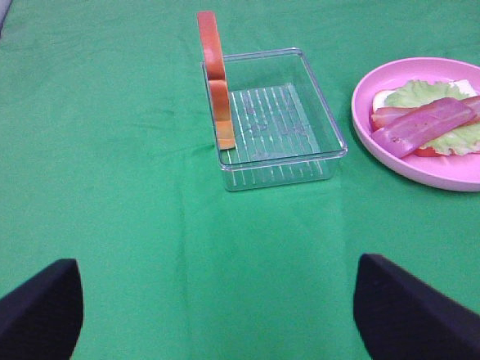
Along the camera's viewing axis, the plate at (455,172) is 441 millimetres out.
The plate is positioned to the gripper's right.
